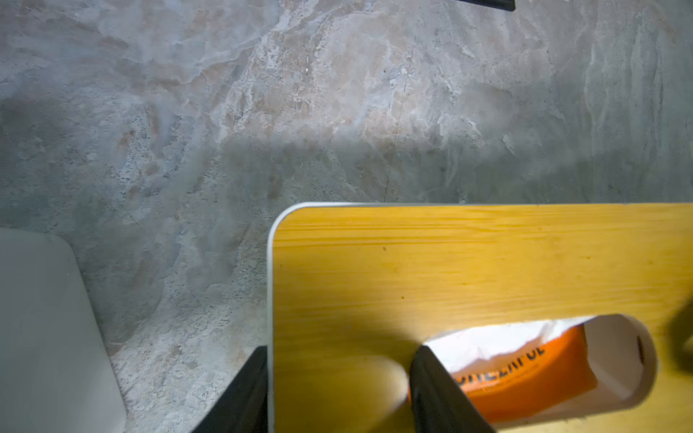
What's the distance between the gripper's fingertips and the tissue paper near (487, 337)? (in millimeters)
Around 60 mm
